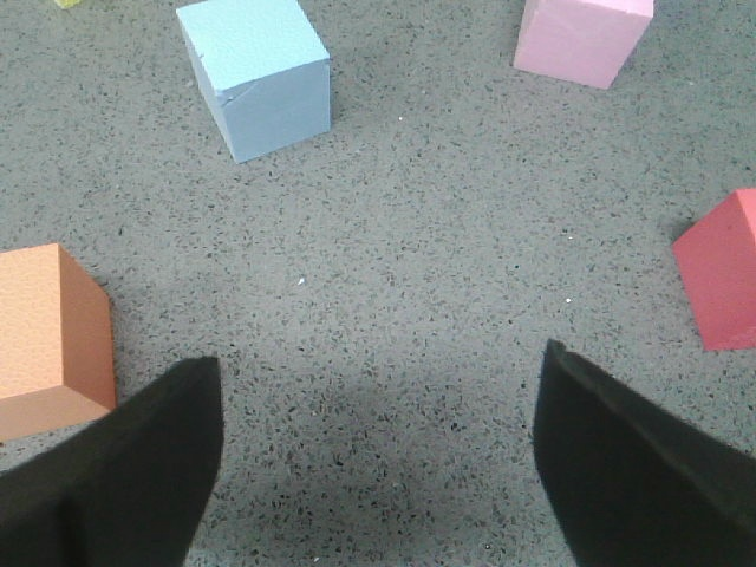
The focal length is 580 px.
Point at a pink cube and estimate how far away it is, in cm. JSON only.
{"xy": [573, 40], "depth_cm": 34.8}
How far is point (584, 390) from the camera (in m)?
0.09
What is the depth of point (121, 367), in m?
0.28
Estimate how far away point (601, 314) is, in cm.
30.7
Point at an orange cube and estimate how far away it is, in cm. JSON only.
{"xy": [56, 333], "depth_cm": 22.1}
